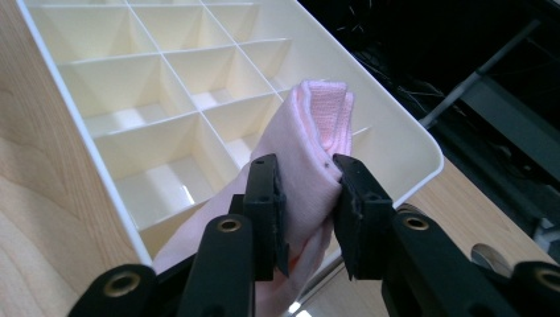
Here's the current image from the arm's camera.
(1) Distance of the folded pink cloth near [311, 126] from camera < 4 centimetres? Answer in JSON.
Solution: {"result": false}
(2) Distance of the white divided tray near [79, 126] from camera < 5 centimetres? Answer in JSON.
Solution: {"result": false}
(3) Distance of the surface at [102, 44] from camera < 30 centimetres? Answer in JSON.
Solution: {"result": true}
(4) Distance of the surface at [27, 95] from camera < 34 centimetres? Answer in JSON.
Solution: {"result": true}
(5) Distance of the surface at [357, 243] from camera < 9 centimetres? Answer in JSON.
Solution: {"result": true}
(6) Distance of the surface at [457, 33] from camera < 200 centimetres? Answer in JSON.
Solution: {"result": true}
